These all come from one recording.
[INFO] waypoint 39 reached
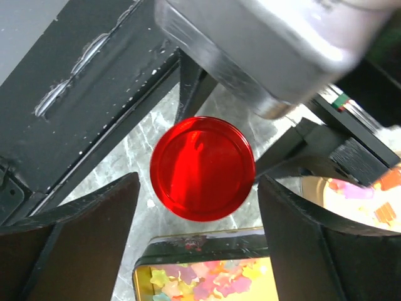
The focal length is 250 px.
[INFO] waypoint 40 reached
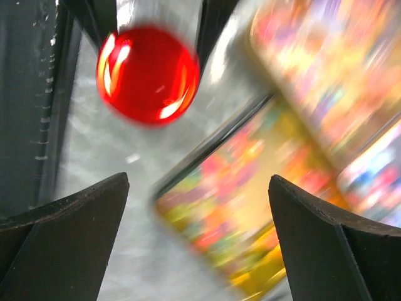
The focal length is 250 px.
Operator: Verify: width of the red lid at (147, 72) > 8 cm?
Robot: No
